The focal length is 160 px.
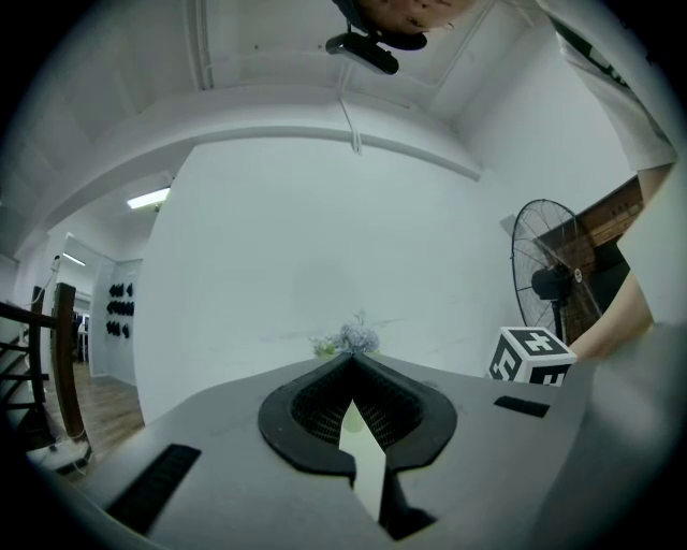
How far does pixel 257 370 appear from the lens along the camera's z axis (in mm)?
423

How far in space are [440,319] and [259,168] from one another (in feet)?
3.717

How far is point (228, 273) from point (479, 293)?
1.225m

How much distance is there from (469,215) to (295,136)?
4.271 ft

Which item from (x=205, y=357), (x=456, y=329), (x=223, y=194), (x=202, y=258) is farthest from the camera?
(x=456, y=329)

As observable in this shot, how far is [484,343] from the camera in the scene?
0.693 meters

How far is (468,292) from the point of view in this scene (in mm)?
760

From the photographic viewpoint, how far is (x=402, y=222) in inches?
30.47

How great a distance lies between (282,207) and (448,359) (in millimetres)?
978

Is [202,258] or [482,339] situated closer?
[202,258]

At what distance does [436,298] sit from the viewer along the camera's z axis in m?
0.687

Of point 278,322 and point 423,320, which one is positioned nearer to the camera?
point 278,322

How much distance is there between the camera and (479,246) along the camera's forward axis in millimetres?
917

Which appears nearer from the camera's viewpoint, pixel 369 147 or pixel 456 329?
pixel 456 329

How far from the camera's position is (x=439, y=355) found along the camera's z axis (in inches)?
23.64

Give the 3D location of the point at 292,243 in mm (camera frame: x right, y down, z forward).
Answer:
(-204, -113, 593)

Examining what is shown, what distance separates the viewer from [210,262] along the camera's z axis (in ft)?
1.605

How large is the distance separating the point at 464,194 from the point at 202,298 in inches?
68.70

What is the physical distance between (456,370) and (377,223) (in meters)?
0.778

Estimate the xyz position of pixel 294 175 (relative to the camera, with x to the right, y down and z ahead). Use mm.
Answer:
(-253, -477, 705)

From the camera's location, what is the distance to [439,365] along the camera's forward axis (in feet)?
1.913

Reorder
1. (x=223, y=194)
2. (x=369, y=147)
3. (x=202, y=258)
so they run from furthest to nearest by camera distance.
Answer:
(x=369, y=147) → (x=223, y=194) → (x=202, y=258)

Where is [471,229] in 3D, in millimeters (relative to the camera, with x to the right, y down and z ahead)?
(876, -306, 951)
